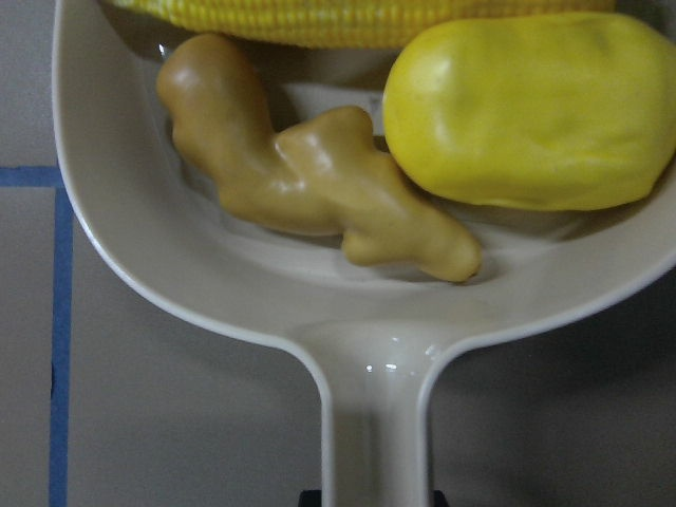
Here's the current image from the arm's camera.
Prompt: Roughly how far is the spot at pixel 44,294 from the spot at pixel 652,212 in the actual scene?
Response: Around 247 mm.

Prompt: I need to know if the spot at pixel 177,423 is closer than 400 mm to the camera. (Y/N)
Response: Y

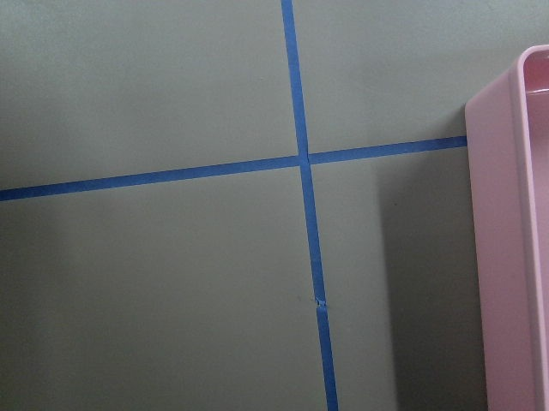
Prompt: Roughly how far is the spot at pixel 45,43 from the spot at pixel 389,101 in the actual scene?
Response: Around 321 mm.

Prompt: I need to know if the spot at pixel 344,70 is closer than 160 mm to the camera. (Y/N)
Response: N

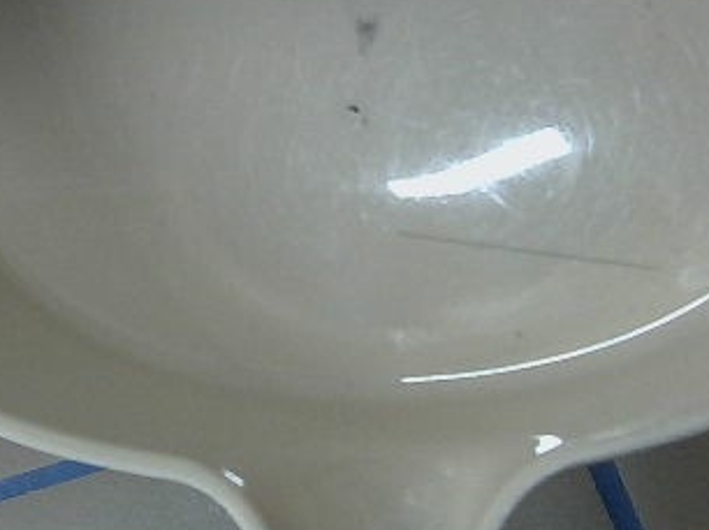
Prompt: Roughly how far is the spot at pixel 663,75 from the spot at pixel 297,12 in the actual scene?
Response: Around 69 mm.

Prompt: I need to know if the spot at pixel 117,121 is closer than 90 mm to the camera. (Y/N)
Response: N

